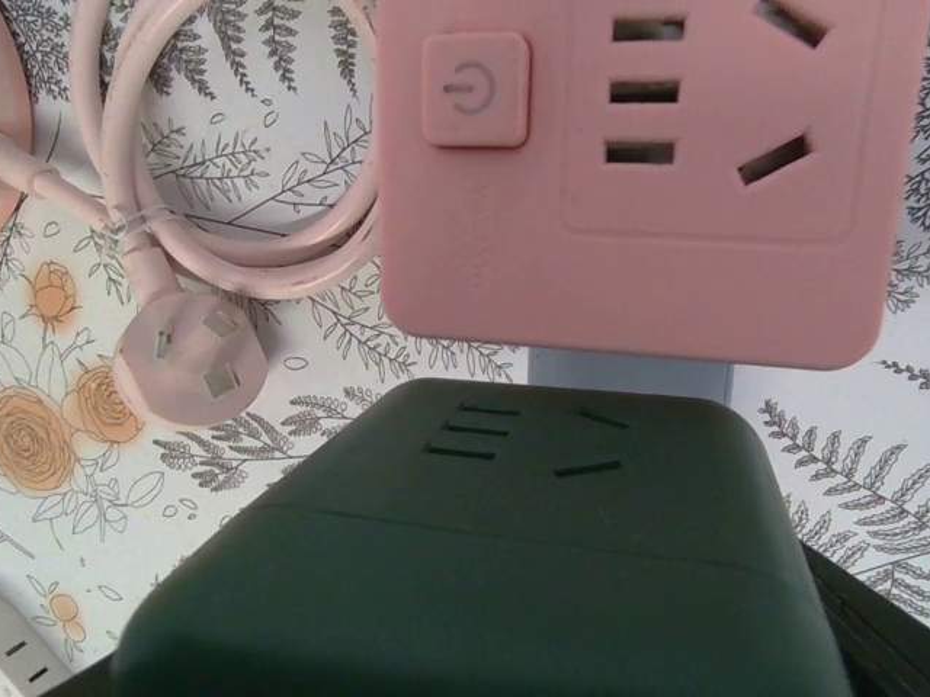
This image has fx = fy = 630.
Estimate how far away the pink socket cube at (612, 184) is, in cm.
6.9
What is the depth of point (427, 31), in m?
0.071
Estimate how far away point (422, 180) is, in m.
0.075
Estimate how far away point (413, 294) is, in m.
0.078
